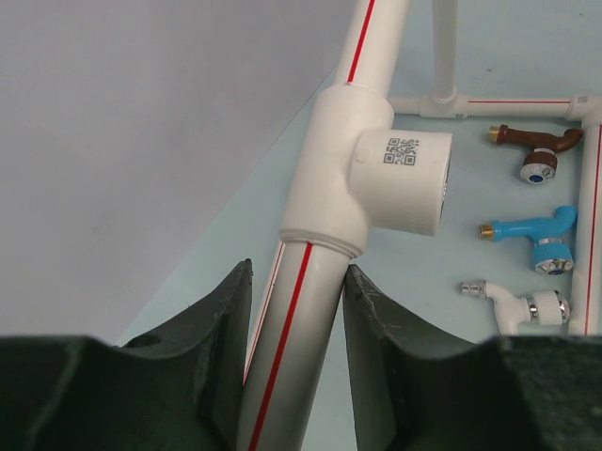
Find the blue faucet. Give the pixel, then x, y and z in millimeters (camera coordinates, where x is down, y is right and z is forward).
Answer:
(535, 234), at (7, 279, 439)

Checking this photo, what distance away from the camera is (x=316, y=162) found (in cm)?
13.6

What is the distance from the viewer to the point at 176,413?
0.191ft

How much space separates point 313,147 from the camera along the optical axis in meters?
0.139

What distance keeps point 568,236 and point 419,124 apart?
25.4 centimetres

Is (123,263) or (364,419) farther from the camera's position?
(123,263)

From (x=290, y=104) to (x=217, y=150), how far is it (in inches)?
6.07

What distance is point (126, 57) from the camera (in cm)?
40.5

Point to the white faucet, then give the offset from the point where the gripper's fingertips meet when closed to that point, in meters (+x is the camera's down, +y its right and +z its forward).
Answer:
[513, 303], offset (0.068, 0.243, 0.271)

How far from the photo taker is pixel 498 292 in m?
0.431

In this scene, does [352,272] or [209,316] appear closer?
[209,316]

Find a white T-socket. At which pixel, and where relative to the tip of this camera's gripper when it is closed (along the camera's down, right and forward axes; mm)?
[376, 178], offset (-35, 27, -24)

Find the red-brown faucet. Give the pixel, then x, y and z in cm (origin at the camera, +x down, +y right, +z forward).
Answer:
(530,150), at (-10.5, 30.5, 49.0)

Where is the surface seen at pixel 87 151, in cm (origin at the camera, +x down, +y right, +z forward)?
(-9.1, -25.6, 43.0)

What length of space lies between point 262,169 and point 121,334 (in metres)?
0.377

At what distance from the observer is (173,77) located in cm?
45.6

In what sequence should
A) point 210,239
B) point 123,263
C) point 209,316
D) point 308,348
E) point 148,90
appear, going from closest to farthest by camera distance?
point 209,316 < point 308,348 < point 148,90 < point 123,263 < point 210,239

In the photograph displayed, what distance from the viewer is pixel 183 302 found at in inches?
23.95

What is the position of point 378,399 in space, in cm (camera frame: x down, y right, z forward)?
(3.6, 1.5, 7.6)

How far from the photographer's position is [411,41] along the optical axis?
61.6 centimetres

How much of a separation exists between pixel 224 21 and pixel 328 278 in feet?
1.478
